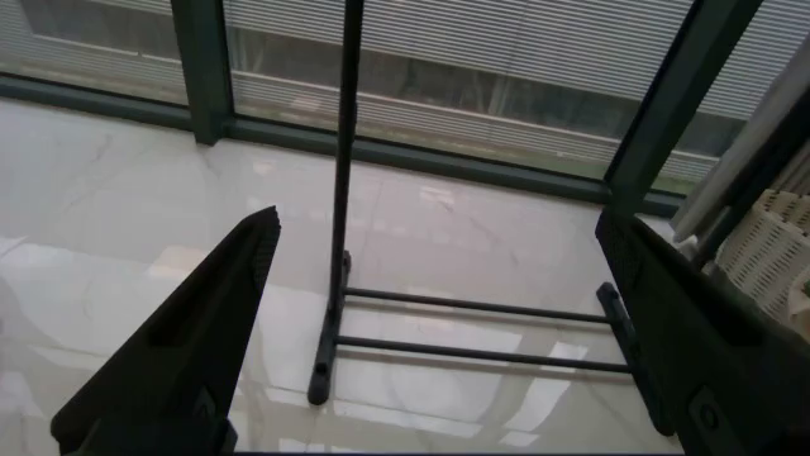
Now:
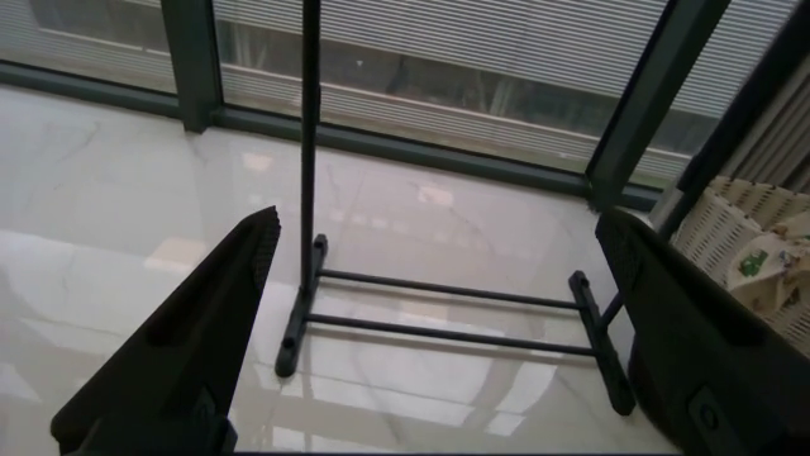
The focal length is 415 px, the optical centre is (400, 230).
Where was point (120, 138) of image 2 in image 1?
[131, 152]
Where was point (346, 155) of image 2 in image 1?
[357, 164]
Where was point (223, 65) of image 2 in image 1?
[233, 72]
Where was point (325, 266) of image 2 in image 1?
[350, 284]
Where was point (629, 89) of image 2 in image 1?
[651, 92]
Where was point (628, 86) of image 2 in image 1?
[650, 90]
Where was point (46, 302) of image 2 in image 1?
[64, 329]
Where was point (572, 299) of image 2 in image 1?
[602, 313]
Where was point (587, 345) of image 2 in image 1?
[622, 361]
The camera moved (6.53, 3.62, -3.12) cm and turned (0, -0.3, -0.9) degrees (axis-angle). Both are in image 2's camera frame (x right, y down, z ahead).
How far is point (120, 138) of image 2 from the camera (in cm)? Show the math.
Same point in image 1: (131, 152)
Lens distortion: small
Corrected for the turn = (131, 152) rotated by (0, 0.3, 0.9) degrees = (135, 148)
Shift in x = 135 − 120 = 15 px
Pixels from centre = 135 − 400 = -265 px
Depth = (focal length × move right − pixels from centre × move ahead) ÷ shift = (415 × 6.53 − (-265) × (-3.12)) ÷ 15 = (2709.95 − 826.8) ÷ 15 = 1883.15 ÷ 15 = 125.5 cm
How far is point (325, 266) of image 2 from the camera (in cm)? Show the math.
Same point in image 1: (350, 284)
Lens distortion: small
Corrected for the turn = (350, 284) rotated by (0, 0.3, 0.9) degrees = (351, 283)
Shift in x = 351 − 325 = 26 px
Pixels from centre = 351 − 400 = -49 px
Depth = (focal length × move right − pixels from centre × move ahead) ÷ shift = (415 × 6.53 − (-49) × (-3.12)) ÷ 26 = (2709.95 − 152.88) ÷ 26 = 2557.07 ÷ 26 = 98.3 cm
